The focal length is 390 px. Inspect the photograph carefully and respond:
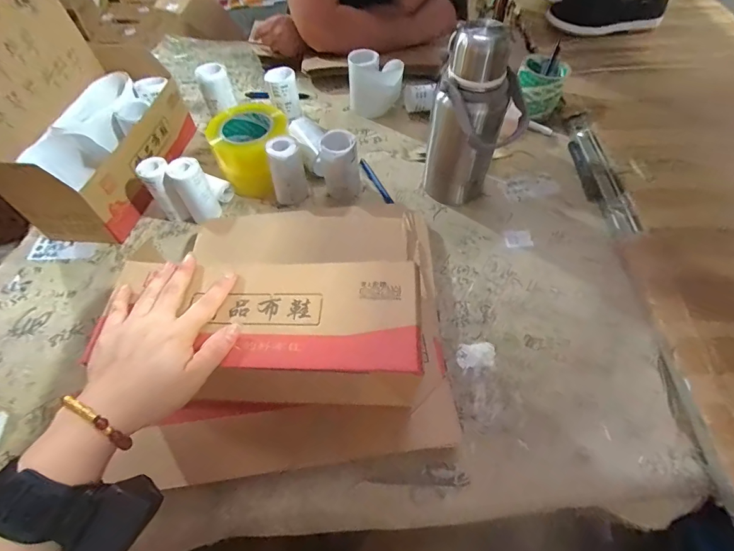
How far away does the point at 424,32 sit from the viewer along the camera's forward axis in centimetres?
94.7

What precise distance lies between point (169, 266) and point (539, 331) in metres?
0.443

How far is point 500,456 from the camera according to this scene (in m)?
0.436

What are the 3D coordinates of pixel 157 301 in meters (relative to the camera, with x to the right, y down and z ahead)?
(-0.182, 0.022, 0.339)

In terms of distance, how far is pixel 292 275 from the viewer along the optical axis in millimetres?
375

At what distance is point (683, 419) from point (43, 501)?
597 millimetres

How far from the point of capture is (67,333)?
1.643ft

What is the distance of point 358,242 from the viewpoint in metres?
0.549

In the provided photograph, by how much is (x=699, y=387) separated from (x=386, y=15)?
928 mm

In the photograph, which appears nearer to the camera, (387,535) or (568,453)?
(568,453)

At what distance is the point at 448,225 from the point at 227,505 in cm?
46.1

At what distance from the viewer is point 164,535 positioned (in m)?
0.402

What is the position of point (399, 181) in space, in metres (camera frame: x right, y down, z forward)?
(0.056, -0.160, 0.664)

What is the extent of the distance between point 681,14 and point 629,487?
110.5 centimetres

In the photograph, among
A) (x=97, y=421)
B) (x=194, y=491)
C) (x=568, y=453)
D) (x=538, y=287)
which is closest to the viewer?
(x=97, y=421)

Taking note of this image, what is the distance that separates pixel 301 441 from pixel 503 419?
0.760 feet

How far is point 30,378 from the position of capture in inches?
18.81

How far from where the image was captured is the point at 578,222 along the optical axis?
0.606 m

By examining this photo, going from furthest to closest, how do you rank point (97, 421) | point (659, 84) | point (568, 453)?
1. point (659, 84)
2. point (568, 453)
3. point (97, 421)

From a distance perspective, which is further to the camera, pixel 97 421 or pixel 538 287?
pixel 538 287

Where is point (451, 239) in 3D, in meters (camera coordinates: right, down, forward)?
(0.127, -0.054, 0.585)

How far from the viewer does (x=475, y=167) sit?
23.05 inches

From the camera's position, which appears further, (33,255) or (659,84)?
(659,84)
